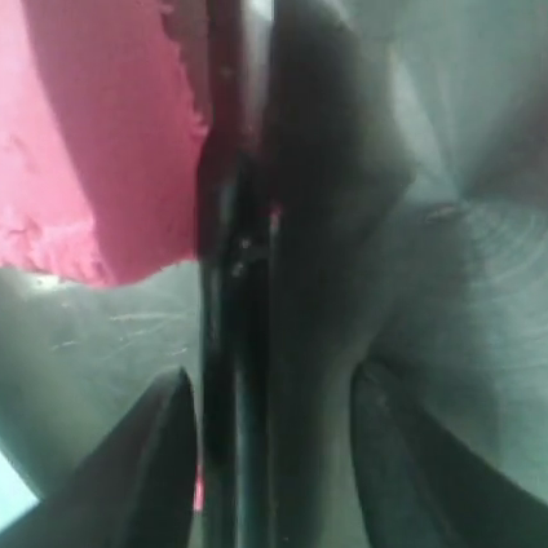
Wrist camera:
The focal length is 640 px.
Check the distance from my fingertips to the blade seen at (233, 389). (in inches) 0.7
